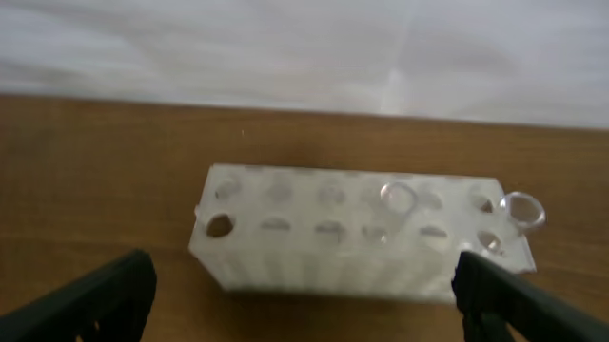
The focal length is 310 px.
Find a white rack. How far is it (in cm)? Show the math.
Location: (314, 258)
Opposite edges: (195, 223), (528, 245)
Span in the image = √((528 - 195)² + (245 - 223)²) = 334 px
Physical span ≈ 18.6 cm
Distance = focal length · physical span / span in the image = 310 · 18.6 / 334 = 17.3 cm
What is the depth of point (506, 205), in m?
0.183
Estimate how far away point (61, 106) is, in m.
0.356
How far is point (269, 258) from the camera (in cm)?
19.0
